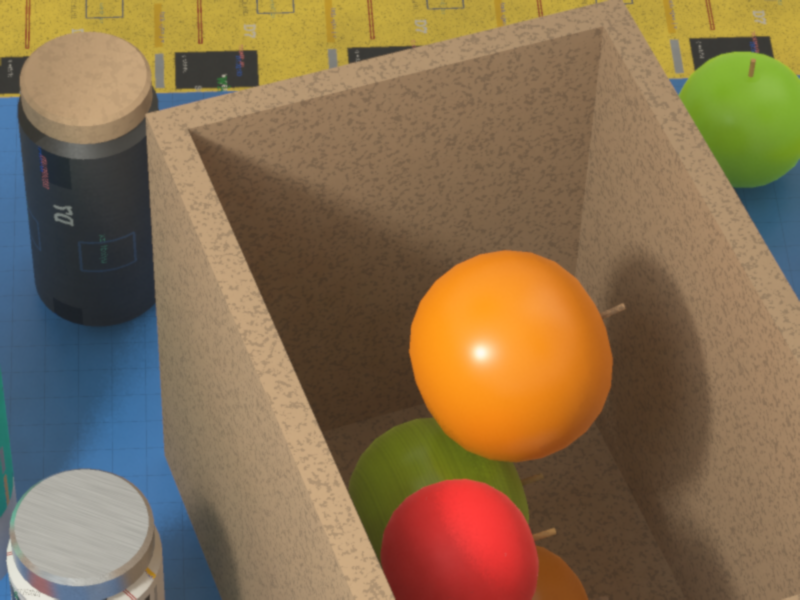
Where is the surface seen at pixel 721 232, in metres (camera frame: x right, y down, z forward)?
(0.121, -0.025, 1.118)

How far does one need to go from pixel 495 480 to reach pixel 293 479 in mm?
122

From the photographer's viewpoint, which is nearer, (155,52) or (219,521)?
(219,521)

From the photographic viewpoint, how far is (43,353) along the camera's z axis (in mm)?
1352

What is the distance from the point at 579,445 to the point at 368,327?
0.116 m

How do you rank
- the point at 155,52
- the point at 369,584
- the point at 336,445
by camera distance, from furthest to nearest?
the point at 155,52 > the point at 336,445 > the point at 369,584

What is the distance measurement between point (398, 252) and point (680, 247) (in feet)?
0.451

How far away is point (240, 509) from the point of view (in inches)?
46.07

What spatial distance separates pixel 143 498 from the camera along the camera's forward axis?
1.149 metres

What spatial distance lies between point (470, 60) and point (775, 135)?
0.857 feet

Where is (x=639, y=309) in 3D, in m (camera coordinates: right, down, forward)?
(0.100, 0.004, 1.233)

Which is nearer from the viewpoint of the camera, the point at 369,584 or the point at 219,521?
the point at 369,584

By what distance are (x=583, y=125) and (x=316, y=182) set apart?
0.117m

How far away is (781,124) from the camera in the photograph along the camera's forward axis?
54.63 inches

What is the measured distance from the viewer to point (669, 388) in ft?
4.008

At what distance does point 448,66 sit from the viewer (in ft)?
3.840

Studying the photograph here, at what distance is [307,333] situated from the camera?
1266 mm

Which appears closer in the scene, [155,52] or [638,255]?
[638,255]

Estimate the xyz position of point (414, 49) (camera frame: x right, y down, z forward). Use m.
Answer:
(0.006, -0.099, 1.174)

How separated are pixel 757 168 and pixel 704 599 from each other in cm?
24.2

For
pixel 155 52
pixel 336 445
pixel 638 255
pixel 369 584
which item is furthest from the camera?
pixel 155 52

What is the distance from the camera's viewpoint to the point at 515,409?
1104 millimetres

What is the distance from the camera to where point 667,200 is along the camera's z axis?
1166 mm
